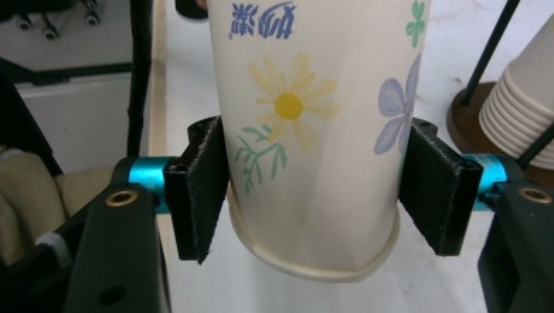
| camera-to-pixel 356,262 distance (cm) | 9 |
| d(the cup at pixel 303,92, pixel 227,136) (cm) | 3 |
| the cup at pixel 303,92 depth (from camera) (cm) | 7 |
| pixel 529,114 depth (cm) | 18 |
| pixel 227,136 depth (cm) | 9 |
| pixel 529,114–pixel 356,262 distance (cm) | 17 |
